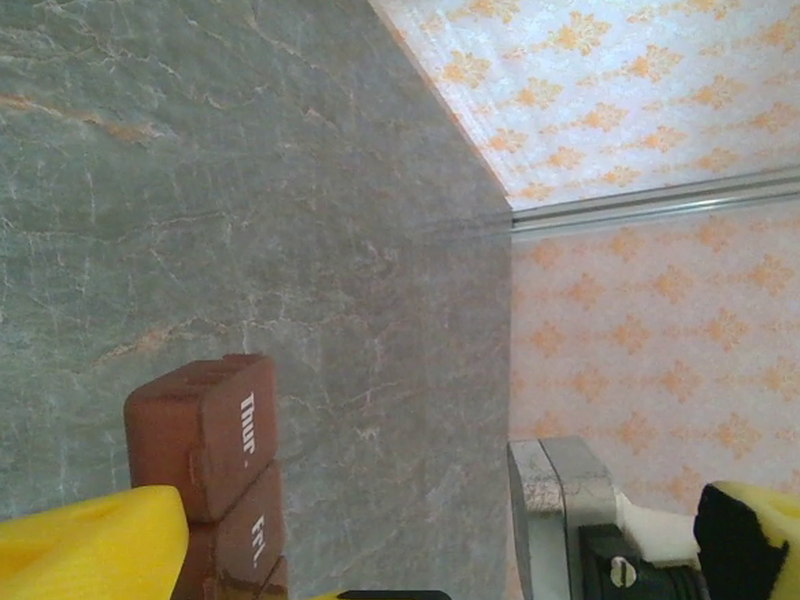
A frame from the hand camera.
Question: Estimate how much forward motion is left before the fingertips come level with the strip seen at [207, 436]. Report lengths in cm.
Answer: The approach-axis offset between the TCP and the strip seen at [207, 436] is 1.8cm.

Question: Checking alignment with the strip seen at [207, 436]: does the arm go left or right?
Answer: Relative to the end effector, the strip seen at [207, 436] falls on the left.

